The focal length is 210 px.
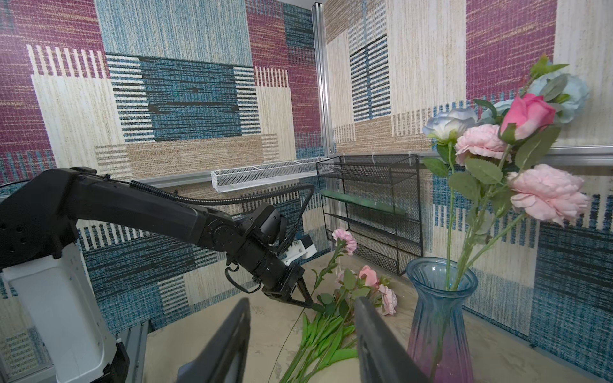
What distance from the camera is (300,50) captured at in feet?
2.773

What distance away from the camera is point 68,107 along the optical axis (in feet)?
1.762

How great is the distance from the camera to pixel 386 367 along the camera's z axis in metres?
0.062

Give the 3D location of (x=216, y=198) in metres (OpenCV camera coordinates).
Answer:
(-0.298, 0.027, 0.740)

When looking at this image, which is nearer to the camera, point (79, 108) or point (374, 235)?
point (79, 108)

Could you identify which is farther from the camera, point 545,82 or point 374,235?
point 374,235

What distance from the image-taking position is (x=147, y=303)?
0.666m

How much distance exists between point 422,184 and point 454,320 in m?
0.380

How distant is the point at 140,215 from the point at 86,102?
1.447 feet

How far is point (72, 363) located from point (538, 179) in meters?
0.704

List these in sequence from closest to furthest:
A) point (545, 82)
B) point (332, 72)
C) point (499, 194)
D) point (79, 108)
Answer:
point (499, 194) → point (545, 82) → point (79, 108) → point (332, 72)

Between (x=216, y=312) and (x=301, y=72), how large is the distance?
0.854m

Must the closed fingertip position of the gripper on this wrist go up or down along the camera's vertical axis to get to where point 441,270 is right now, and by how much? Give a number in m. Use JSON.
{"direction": "down", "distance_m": 0.089}

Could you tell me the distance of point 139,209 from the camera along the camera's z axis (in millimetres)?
340

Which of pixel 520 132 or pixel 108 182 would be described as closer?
pixel 520 132

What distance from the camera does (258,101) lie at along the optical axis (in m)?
0.778

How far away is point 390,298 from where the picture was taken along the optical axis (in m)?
0.572

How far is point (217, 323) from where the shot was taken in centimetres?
62.3

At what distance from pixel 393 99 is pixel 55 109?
0.902 metres

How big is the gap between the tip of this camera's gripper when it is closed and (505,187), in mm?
355

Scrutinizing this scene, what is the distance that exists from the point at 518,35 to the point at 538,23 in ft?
0.090

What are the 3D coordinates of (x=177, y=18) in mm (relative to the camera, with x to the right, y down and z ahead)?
(-367, -468, 629)

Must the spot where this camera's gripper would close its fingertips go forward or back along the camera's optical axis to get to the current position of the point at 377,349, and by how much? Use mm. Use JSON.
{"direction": "back", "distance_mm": 28}

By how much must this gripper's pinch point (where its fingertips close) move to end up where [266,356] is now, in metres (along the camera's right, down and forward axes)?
(-0.087, 0.316, 0.414)

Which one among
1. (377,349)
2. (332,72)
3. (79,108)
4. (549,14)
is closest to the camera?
(377,349)

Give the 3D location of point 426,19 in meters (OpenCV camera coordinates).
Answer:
(0.314, -0.404, 0.546)

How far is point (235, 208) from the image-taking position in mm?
775
